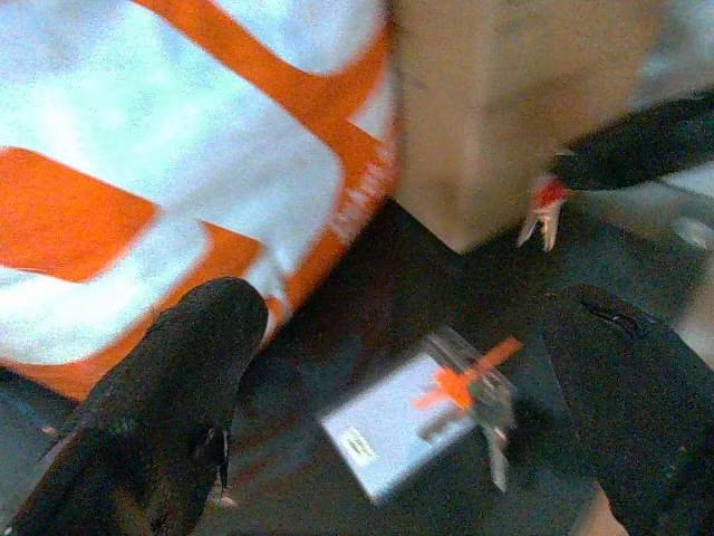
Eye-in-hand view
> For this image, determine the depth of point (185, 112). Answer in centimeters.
Close to 17.1 cm.
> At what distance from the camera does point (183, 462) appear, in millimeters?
Point (183, 462) sits about 67 mm away.
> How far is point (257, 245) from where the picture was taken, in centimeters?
Depth: 22.8 cm.
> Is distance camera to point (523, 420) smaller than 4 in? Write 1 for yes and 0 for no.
0
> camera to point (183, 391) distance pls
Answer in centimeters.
Approximately 6.7 cm.
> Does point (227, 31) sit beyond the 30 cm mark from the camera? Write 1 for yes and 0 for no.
0
